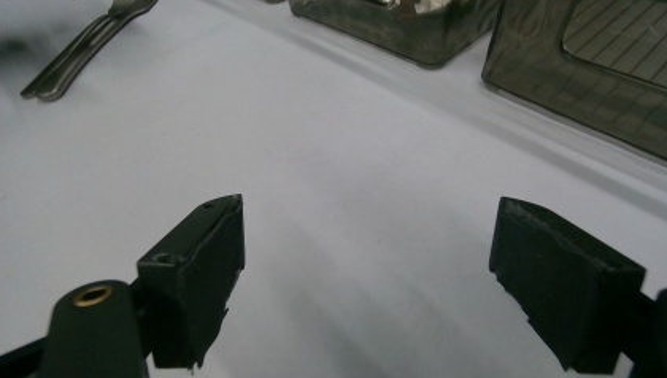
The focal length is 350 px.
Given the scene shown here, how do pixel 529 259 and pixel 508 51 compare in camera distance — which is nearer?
pixel 529 259

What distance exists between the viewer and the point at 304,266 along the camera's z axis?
0.139m

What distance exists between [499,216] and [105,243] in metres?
0.165

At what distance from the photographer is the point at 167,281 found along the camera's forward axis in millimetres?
62

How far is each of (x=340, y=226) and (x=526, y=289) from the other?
0.081 metres

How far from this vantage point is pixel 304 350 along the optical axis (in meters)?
0.119

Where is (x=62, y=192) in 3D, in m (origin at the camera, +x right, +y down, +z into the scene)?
(-0.145, 0.002, 0.184)

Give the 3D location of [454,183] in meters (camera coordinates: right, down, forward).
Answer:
(0.055, -0.002, 0.157)

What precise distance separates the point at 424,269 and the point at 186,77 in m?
0.211

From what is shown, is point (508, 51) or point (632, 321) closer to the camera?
point (632, 321)

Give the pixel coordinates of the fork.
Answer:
(83,46)

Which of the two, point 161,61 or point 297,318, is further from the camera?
point 161,61

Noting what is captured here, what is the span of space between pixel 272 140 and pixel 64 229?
11.1cm

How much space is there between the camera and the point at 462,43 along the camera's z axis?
218mm

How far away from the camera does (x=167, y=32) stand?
29.5 centimetres

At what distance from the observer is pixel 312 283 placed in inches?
5.27

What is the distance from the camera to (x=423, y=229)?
0.143 m

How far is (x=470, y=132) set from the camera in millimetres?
176
